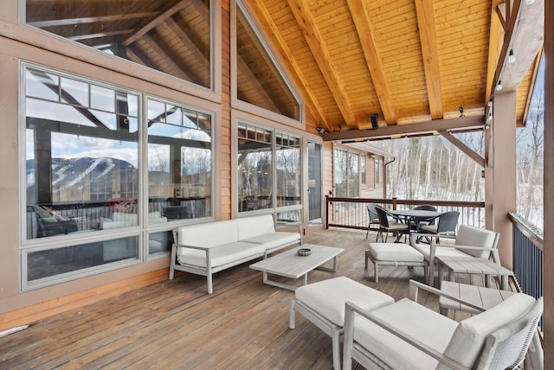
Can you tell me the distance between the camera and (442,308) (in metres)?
2.10

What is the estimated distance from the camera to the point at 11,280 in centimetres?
260

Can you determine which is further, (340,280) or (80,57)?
(80,57)

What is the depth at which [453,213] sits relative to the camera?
16.7 feet

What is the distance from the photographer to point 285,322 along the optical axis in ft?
8.61

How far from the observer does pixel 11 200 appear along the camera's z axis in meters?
2.60

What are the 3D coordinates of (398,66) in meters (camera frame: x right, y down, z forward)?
(2.53, -2.45, 5.62)

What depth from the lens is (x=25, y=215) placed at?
106 inches

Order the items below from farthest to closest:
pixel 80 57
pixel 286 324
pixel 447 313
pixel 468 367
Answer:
pixel 80 57 > pixel 286 324 > pixel 447 313 > pixel 468 367

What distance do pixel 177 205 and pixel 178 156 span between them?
0.75 m

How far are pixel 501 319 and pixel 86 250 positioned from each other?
3.80 m

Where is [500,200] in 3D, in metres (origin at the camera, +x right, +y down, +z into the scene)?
(3.43, 0.23, 4.14)

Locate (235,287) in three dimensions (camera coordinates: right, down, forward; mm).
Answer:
(-552, 1348, 3557)

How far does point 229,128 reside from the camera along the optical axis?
4.97 m

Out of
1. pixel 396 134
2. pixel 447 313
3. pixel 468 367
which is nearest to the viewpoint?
pixel 468 367

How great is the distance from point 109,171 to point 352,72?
5.22 m

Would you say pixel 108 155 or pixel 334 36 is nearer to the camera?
pixel 108 155

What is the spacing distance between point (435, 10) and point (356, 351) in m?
5.35

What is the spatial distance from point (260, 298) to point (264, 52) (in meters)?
5.14

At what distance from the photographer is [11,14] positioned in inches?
102

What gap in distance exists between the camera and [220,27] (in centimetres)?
477

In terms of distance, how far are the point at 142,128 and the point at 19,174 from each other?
55.1 inches
